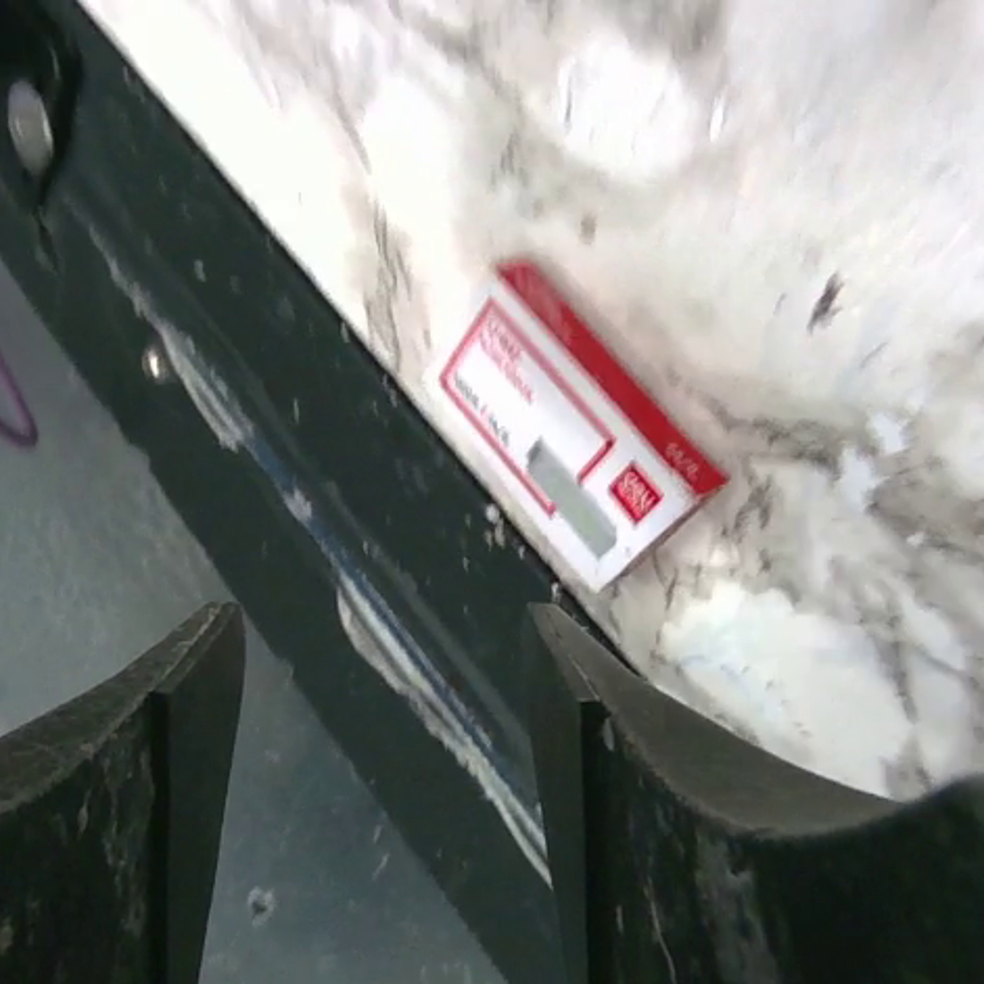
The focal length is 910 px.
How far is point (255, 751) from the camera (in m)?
0.36
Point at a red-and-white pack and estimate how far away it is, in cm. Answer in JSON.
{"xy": [546, 408], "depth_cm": 19.8}
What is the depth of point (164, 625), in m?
0.39
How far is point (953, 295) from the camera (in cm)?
15.1
